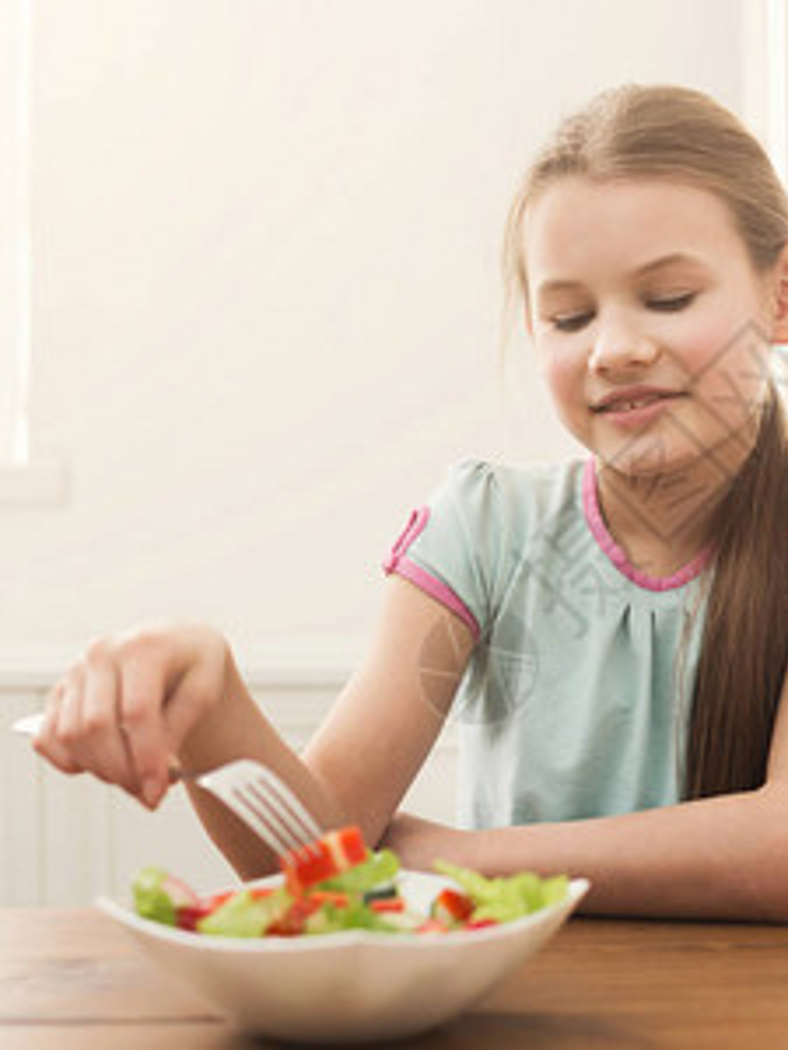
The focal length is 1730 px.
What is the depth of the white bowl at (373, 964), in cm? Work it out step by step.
Edge pixels: (100, 909), (587, 890)
Real size ≈ 20.1 cm
Size in pixels = √((587 - 100)² + (909 - 890)²) = 487 px
Depth = focal length × real size / size in pixels = 1730 × 20.1 / 487 = 71.4 cm
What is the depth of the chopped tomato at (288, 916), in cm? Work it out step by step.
Edge pixels: (269, 937), (312, 897)
Real size ≈ 2.5 cm
Size in pixels = √((312 - 269)² + (937 - 897)²) = 59 px
Depth = focal length × real size / size in pixels = 1730 × 2.5 / 59 = 73.3 cm
